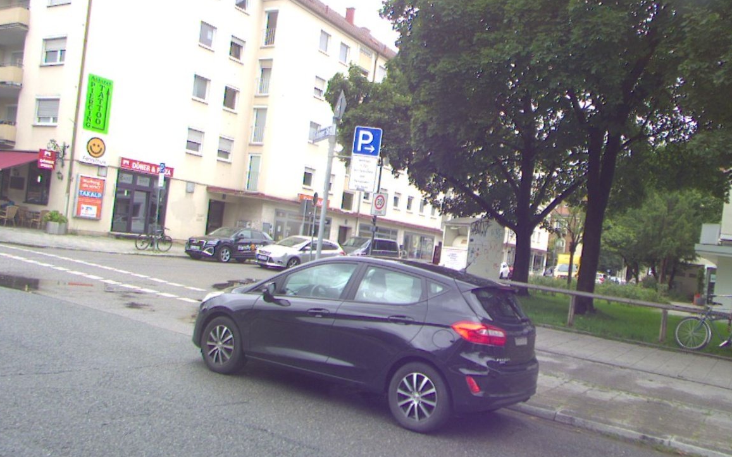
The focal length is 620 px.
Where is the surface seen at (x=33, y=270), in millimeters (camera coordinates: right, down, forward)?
(-7504, 942, 14865)

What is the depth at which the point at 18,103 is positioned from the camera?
3461 cm

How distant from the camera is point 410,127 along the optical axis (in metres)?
19.1

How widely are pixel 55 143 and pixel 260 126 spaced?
11120mm

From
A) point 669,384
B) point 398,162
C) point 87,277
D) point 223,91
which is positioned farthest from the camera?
point 223,91

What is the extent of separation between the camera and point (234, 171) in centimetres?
3658

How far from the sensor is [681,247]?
121 feet

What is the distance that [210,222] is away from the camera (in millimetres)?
36717

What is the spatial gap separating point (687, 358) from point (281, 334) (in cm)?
797

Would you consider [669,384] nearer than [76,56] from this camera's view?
Yes

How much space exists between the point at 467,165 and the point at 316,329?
14655 millimetres

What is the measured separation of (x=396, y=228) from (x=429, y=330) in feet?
141

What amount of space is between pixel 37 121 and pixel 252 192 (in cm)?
1092

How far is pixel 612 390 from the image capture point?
7946mm

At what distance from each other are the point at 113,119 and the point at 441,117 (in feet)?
72.0

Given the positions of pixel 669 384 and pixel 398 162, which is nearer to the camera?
pixel 669 384

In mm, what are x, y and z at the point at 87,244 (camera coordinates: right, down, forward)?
(-10967, 642, 25845)

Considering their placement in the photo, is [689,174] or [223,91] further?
[223,91]

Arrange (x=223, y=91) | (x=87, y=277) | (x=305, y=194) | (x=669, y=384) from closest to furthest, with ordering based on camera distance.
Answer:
(x=669, y=384) < (x=87, y=277) < (x=223, y=91) < (x=305, y=194)

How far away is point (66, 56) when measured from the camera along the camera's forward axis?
30006 mm

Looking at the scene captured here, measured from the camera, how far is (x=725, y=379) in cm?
910

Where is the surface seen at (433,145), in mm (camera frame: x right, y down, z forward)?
(1915, -2213, 17329)

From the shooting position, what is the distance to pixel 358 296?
6.08m
